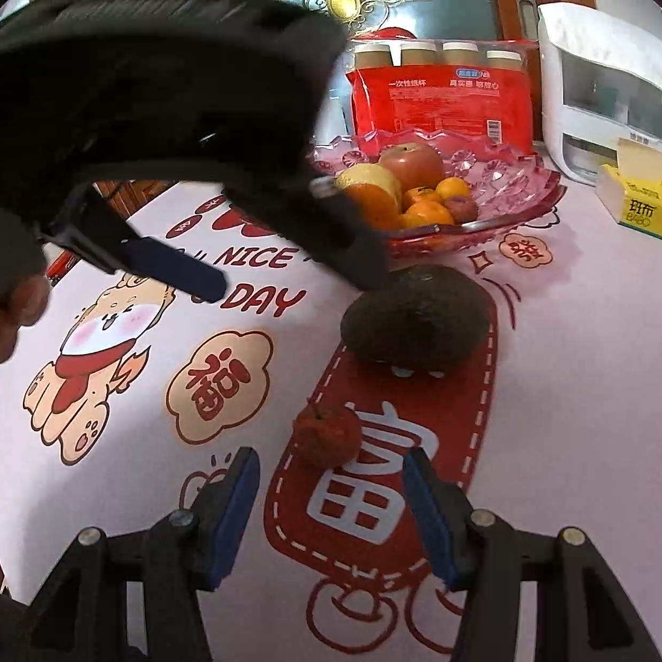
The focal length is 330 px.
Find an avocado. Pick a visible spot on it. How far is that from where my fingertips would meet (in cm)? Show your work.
Where the fingertips would meet: at (333, 459), depth ≈ 12.9 cm
Avocado: at (426, 320), depth ≈ 14.3 cm
Ahead = object depth - fingertip depth = 14.3 - 12.9 = 1.4 cm
Right of the fingertips ≈ 4.2 cm
Down from the fingertips ≈ -5.9 cm
Distance = √(ahead² + right² + down²) = √(1.4² + 4.2² + (-5.9)²) = 7.4 cm
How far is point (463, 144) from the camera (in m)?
0.271
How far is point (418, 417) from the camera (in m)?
0.164
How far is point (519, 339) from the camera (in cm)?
17.9
